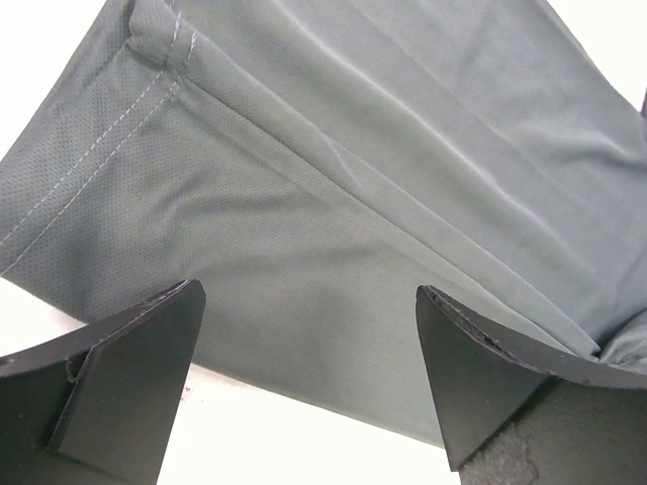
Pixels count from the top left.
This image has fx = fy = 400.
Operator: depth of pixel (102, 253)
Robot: 14.9 centimetres
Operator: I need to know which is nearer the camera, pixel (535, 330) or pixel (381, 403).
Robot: pixel (381, 403)
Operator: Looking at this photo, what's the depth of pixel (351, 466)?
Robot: 20.4 centimetres
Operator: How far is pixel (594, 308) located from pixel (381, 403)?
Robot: 21.9 centimetres
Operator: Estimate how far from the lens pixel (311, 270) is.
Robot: 19.2 centimetres
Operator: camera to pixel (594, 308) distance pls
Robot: 31.8 centimetres
